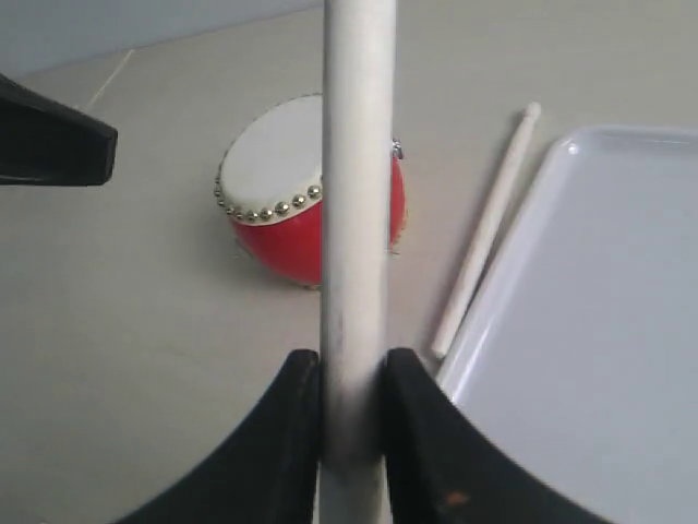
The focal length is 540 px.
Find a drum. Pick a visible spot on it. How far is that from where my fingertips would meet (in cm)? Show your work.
Where the fingertips would meet: pixel (353, 393), depth ≈ 12.0 cm
Drum: pixel (267, 190), depth ≈ 34.9 cm
Ahead = object depth - fingertip depth = 34.9 - 12.0 = 22.9 cm
Right of the fingertips ≈ -5.3 cm
Down from the fingertips ≈ -6.7 cm
Total distance = √(ahead² + right² + down²) = √(22.9² + (-5.3)² + (-6.7)²) = 24.4 cm
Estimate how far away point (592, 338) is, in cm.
30.9
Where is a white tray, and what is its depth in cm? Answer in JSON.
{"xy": [570, 366], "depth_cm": 30.6}
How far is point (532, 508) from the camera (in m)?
0.06
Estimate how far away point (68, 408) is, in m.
0.48
